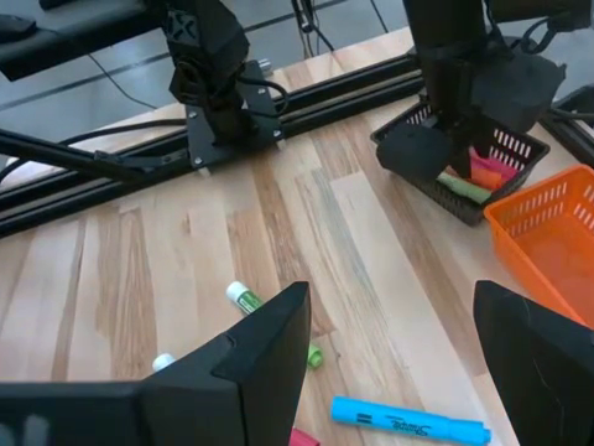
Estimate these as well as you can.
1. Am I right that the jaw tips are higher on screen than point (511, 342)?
Yes.
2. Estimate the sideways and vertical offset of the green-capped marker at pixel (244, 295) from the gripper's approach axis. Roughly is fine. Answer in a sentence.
To line the gripper up with the green-capped marker at pixel (244, 295) in its own frame, it should move 12cm left and 15cm down.
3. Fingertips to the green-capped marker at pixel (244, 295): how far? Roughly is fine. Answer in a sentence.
From the fingertips, the distance to the green-capped marker at pixel (244, 295) comes to 31cm.
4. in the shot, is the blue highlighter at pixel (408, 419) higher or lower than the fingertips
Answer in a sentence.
The blue highlighter at pixel (408, 419) is lower in the shot.
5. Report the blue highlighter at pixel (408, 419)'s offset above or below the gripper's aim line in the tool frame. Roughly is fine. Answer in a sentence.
The up/down offset of the blue highlighter at pixel (408, 419) from the tool axis, in the gripper's own frame, is 19cm down.
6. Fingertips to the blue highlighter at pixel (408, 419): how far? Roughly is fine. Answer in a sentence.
From the fingertips, the distance to the blue highlighter at pixel (408, 419) comes to 23cm.
